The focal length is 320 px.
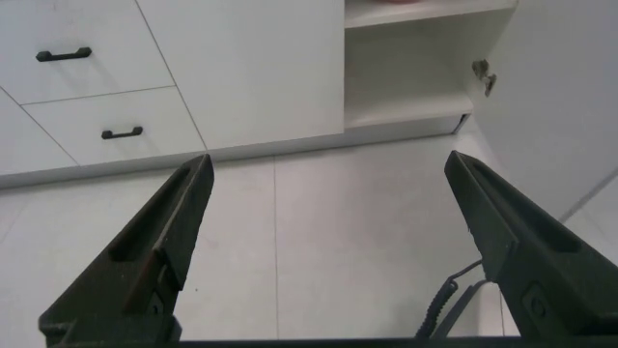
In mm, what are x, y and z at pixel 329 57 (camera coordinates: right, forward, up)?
(46, 708, 267)

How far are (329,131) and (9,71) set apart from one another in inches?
29.30

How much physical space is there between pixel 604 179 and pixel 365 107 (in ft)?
1.828

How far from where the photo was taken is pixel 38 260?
2.721 ft

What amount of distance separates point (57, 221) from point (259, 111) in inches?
27.08

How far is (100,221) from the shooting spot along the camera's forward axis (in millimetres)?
894

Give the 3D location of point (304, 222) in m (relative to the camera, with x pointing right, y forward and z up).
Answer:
(-0.012, 0.850, -0.125)

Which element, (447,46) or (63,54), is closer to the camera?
(63,54)

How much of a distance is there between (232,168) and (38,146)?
20.33 inches

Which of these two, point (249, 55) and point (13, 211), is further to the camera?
point (13, 211)

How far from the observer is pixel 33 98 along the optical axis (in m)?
0.717

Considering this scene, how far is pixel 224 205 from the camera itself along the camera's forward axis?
2.959 ft

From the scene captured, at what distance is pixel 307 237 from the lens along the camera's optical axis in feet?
2.699

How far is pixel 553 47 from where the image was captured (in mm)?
602

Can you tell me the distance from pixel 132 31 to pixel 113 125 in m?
0.278

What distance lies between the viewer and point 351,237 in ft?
2.668

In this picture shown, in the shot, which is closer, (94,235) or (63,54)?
(63,54)

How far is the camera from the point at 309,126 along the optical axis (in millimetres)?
860

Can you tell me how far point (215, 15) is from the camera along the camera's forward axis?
612 millimetres

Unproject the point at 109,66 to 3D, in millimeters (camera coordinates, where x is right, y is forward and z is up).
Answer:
(-433, 672, 238)

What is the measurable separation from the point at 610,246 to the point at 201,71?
104.8 centimetres
